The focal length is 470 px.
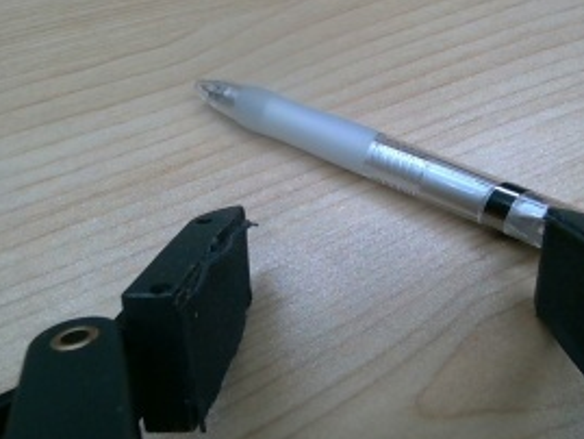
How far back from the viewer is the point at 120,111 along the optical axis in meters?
0.142

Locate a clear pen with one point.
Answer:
(365, 153)

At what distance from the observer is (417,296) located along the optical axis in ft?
0.345

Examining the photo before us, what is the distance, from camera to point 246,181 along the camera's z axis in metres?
0.126

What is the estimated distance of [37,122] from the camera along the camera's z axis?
142 mm

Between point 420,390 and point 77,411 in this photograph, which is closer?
point 77,411

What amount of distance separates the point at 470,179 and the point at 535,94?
0.046m

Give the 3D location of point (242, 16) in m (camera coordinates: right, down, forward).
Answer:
(-0.016, -0.067, 0.158)

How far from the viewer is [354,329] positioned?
0.340 ft

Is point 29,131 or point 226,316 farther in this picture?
point 29,131

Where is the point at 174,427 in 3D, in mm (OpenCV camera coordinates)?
(-17, 30, 70)

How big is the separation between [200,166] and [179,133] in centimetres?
1.4

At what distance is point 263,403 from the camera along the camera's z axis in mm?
98

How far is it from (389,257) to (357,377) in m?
0.029

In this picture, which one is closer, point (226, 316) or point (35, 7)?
point (226, 316)

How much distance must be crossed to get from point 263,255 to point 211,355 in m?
0.041

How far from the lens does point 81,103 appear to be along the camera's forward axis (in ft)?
0.475

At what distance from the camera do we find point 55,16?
0.166 meters
